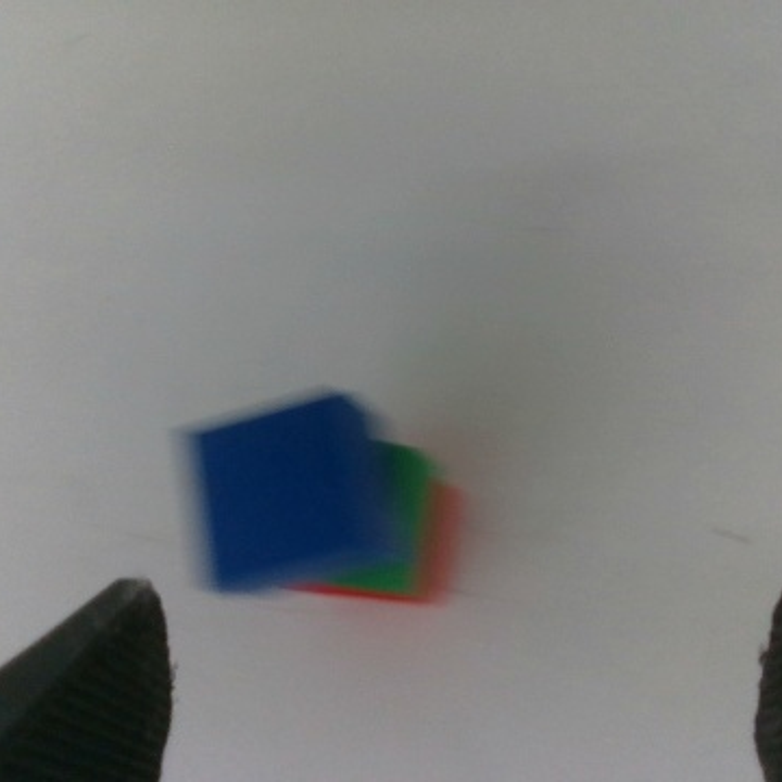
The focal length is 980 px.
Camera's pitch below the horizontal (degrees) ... 74
